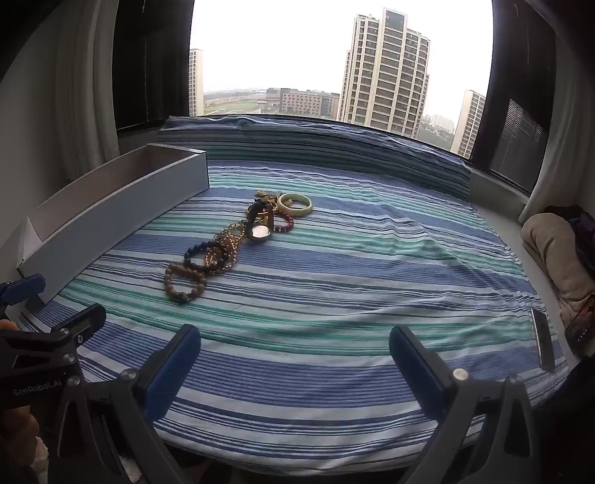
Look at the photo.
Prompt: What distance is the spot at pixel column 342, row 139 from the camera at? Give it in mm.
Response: I'd say 660 mm.

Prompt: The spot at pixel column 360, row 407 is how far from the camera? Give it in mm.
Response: 206 mm or so.

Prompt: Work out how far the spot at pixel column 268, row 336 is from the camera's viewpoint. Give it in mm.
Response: Roughly 269 mm from the viewpoint.

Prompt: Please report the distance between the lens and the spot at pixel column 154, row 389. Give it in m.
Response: Close to 0.06 m.

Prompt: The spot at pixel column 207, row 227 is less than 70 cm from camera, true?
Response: yes

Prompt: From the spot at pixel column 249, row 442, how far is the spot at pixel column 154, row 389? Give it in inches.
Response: Straight line: 7 in.

